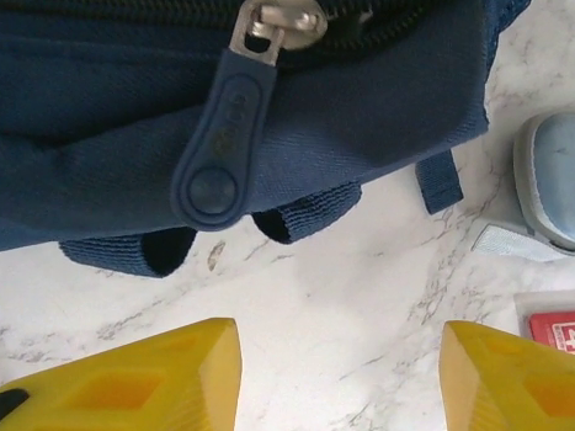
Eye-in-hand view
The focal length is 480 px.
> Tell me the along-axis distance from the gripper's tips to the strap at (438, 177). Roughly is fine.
17 cm
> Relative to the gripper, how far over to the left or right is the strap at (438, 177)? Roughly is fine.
right: 5 cm
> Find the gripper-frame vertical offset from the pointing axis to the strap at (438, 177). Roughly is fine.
down: 5 cm
